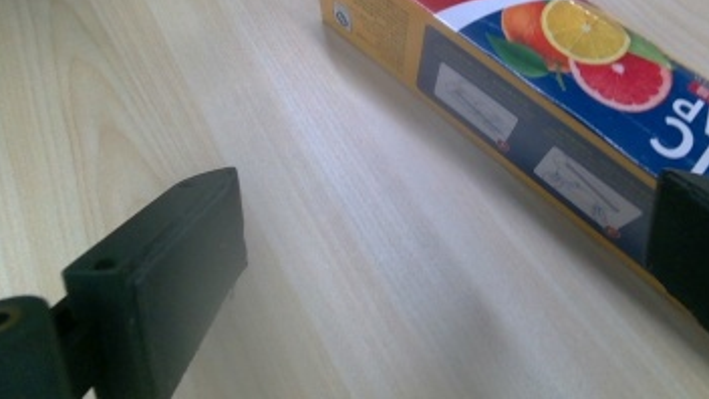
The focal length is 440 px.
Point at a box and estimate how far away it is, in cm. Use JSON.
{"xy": [566, 95], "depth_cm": 14.2}
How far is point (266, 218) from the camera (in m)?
0.171
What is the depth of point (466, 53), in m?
0.156
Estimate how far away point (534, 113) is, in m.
0.152
